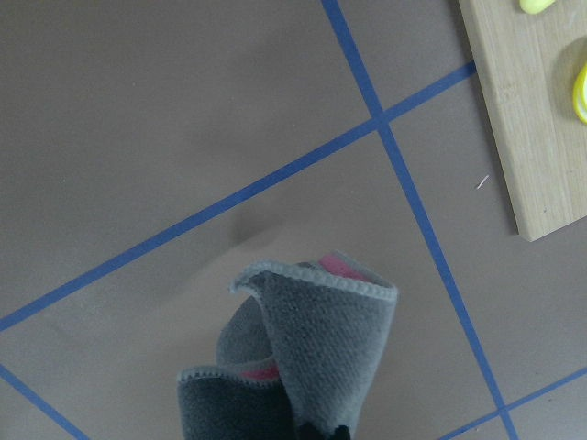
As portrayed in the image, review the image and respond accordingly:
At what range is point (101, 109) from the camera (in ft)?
0.990

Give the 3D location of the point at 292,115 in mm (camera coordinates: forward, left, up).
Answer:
(322, 1, 81)

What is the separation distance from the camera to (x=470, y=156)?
0.358 m

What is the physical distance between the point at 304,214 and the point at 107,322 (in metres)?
0.198

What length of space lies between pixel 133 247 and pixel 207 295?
7.6cm

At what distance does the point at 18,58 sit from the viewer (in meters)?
0.282

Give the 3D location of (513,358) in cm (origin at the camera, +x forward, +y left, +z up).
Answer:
(46.5, -24.0, -14.9)

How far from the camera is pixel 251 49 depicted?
0.299 metres

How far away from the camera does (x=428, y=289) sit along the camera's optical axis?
0.410 meters

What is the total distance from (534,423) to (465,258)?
27.5 cm

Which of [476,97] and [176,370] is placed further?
[176,370]

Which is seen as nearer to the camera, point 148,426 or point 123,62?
point 123,62

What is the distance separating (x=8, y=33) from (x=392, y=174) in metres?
0.291

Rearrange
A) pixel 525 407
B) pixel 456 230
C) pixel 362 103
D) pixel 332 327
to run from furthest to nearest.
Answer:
1. pixel 525 407
2. pixel 456 230
3. pixel 362 103
4. pixel 332 327

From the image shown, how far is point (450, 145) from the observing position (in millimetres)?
351

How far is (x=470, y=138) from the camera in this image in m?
0.352

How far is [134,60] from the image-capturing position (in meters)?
0.292

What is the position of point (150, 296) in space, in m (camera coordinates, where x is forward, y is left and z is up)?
(0.370, 0.124, -0.064)

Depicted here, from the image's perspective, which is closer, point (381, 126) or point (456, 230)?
point (381, 126)

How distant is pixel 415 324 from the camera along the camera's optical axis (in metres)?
0.426

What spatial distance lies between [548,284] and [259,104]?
33.8 cm

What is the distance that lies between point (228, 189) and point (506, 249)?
26.6 centimetres

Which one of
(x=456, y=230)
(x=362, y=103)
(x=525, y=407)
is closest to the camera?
(x=362, y=103)
